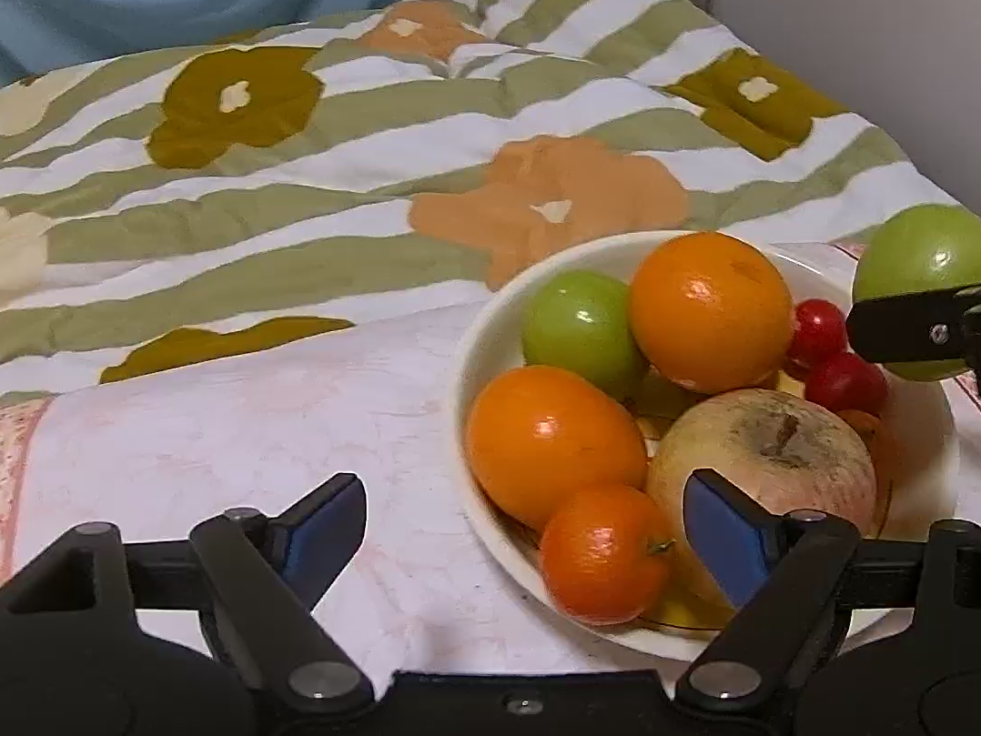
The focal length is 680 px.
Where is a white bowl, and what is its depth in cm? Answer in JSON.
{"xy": [485, 326], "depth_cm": 27.1}
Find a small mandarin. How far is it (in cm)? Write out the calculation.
Location: (606, 553)
Edges: (541, 563), (670, 547)
Size in pixels = sqrt((670 - 541)^2 + (563 - 547)^2) = 130 px
True size: about 3.5 cm
Depth = focal length * true size / size in pixels = 680 * 3.5 / 130 = 18.3 cm
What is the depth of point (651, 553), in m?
0.174
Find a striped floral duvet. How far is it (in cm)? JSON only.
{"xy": [262, 171], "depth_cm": 72.7}
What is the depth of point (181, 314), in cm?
59.6
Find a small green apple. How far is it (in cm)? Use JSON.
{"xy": [581, 331], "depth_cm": 24.8}
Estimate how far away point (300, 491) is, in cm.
25.4
